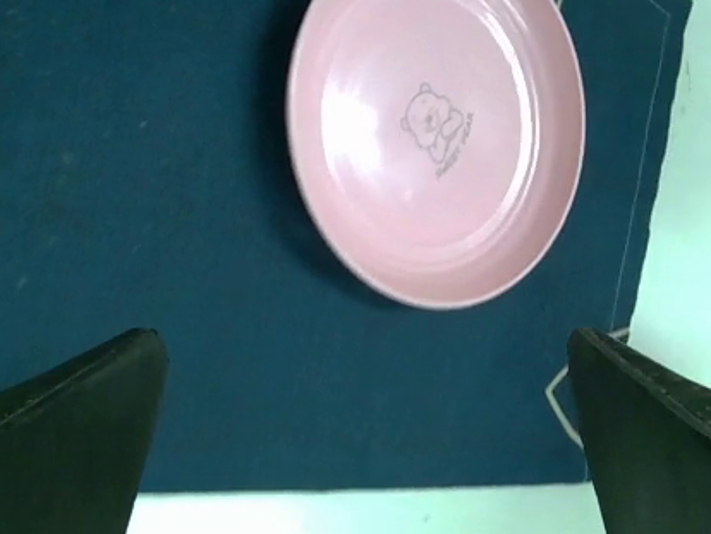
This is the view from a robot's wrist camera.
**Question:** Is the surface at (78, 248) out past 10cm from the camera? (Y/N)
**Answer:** Y

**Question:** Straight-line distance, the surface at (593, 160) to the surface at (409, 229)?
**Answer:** approximately 16.4cm

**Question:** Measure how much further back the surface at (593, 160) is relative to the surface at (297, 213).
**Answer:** approximately 11.4cm

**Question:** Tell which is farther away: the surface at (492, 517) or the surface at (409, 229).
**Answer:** the surface at (492, 517)

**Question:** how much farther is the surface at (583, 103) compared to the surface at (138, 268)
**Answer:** approximately 10.3cm

